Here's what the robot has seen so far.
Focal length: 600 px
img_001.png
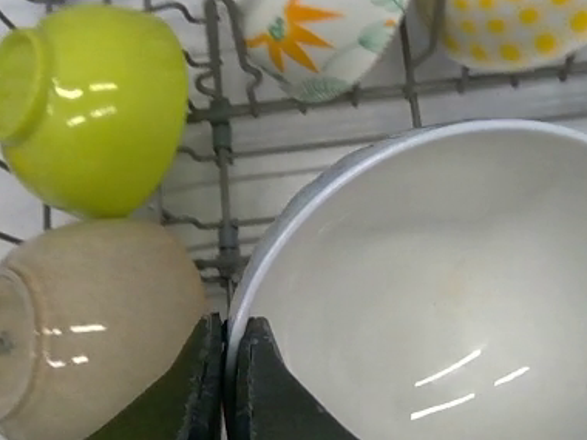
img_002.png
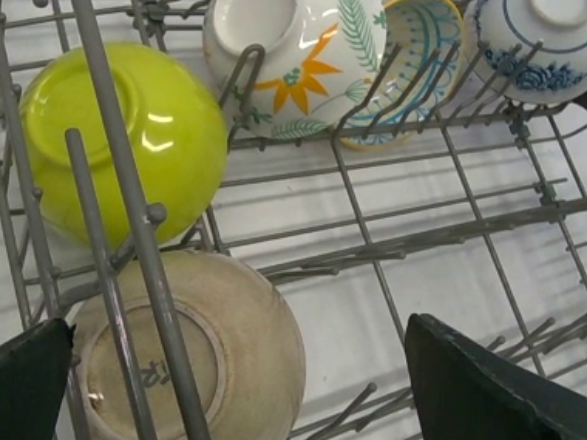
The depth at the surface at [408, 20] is 386mm.
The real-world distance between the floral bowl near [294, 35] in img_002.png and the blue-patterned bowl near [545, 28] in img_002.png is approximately 216mm.
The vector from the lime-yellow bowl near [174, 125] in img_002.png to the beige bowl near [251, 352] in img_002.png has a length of 104mm.
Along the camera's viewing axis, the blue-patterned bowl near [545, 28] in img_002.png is 433mm out.
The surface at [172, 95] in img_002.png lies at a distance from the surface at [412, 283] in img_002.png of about 229mm.
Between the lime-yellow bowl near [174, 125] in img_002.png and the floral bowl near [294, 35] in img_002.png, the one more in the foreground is the lime-yellow bowl.
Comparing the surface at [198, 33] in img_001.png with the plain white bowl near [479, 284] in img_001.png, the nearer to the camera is the plain white bowl near [479, 284] in img_001.png.
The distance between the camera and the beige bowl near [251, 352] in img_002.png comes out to 240mm.
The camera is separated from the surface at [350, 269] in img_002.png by 407mm.
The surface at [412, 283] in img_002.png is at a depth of 424mm.
